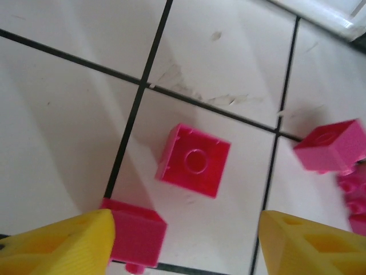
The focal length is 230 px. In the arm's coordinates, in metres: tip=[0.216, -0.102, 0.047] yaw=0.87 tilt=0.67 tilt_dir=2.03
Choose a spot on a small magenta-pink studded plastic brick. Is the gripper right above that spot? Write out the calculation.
Small magenta-pink studded plastic brick: pixel (194, 161)
Spot straight below the gripper: (163, 207)
Offset right in the image ~ 0.014 m
Offset up in the image ~ 0.026 m
Image right, in the arm's axes = (cos(yaw), sin(yaw)) = (cos(0.87), sin(0.87)) = (0.645, 0.764)
Image up, in the arm's axes = (-sin(yaw), cos(yaw)) = (-0.764, 0.645)
Move = offset right * image right + offset up * image up = 0.014 * (0.645, 0.764) + 0.026 * (-0.764, 0.645) = (-0.011, 0.027) m
New position = tip + move = (0.216, -0.102) + (-0.011, 0.027) = (0.205, -0.075) m
Distance to move = sqrt((-0.011)**2 + 0.027**2) = 0.029 m
Lined up (within 0.02 m)? 0.029 >= 0.02, so no
